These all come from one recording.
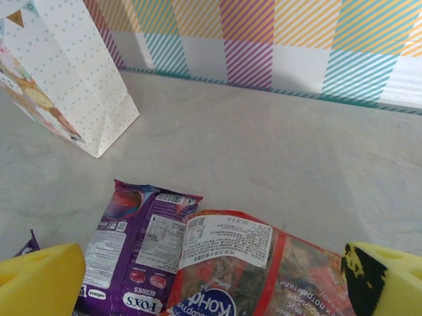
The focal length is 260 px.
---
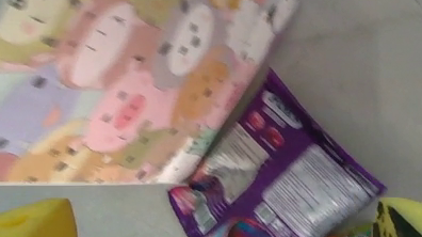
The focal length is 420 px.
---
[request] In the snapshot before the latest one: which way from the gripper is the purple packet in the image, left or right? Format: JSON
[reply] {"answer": "left"}
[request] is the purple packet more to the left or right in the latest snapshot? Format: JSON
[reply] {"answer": "right"}
